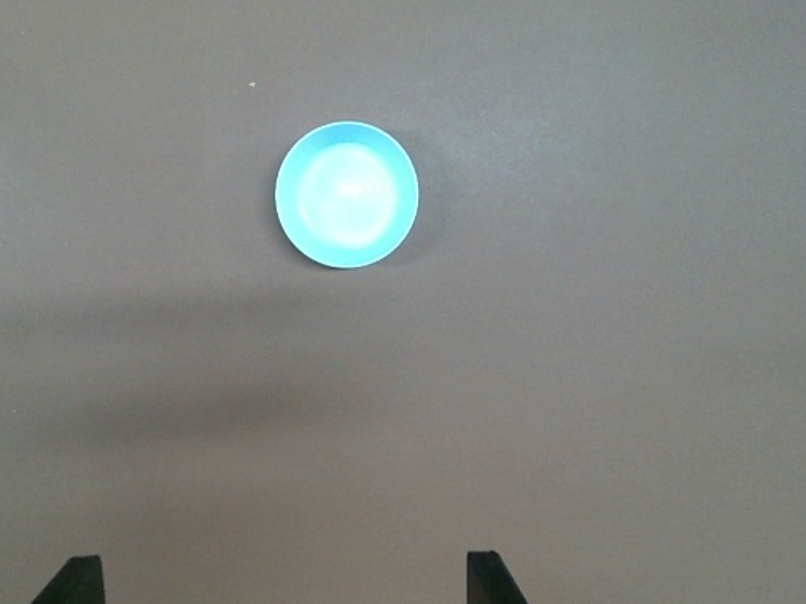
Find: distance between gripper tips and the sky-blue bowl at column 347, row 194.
Roughly 43.1 centimeters
